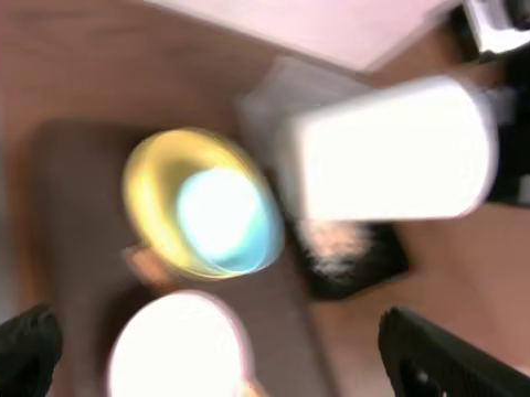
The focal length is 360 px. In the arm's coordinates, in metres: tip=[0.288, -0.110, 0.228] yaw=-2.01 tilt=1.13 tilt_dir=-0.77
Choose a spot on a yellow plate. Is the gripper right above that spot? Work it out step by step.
Yellow plate: at (181, 152)
Where the gripper would land: (30, 388)
Offset right in the image ≈ 0.097 m
Offset up in the image ≈ 0.257 m
Image right, in the arm's axes = (cos(yaw), sin(yaw)) = (cos(-2.01), sin(-2.01)) = (-0.425, -0.905)
Image up, in the arm's axes = (-sin(yaw), cos(yaw)) = (0.905, -0.425)
Move = offset right × image right + offset up × image up = 0.097 × (-0.425, -0.905) + 0.257 × (0.905, -0.425) = (0.191, -0.197) m
Target = tip + move = (0.288, -0.110) + (0.191, -0.197) = (0.479, -0.307) m
Distance to move = √(0.191² + (-0.197)²) = 0.274 m
Lined up (within 0.02 m)? 0.274 ≥ 0.02, so no
